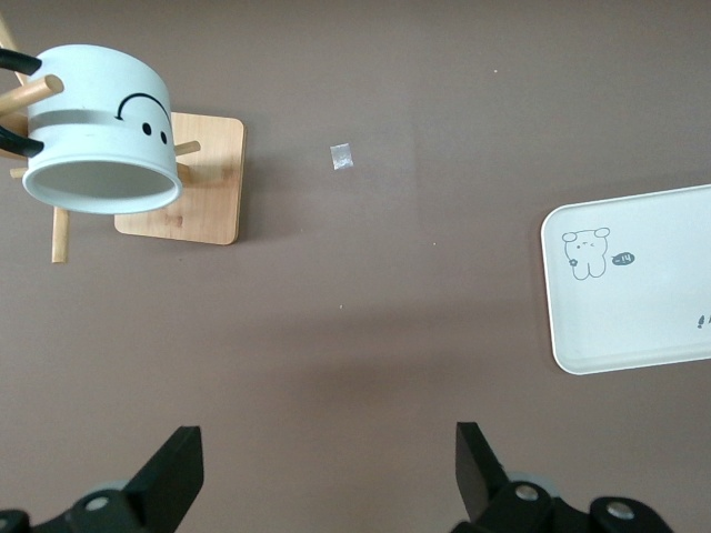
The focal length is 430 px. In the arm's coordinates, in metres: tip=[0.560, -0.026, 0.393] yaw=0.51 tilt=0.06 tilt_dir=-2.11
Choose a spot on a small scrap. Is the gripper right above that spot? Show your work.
Small scrap: at (342, 159)
Where the gripper would land: (368, 282)
Error right in the image ~ -0.029 m
Error up in the image ~ 0.156 m
Image right, in the arm's axes = (cos(yaw), sin(yaw)) = (cos(0.51), sin(0.51)) = (0.873, 0.488)
Image up, in the arm's axes = (-sin(yaw), cos(yaw)) = (-0.488, 0.873)
Move = error right * image right + error up * image up = -0.029 * (0.873, 0.488) + 0.156 * (-0.488, 0.873) = (-0.101, 0.122) m
Target = tip + move = (0.560, -0.026) + (-0.101, 0.122) = (0.459, 0.096) m
Distance to move = sqrt((-0.101)**2 + 0.122**2) = 0.158 m
Lined up (within 0.02 m)? 0.158 >= 0.02, so no
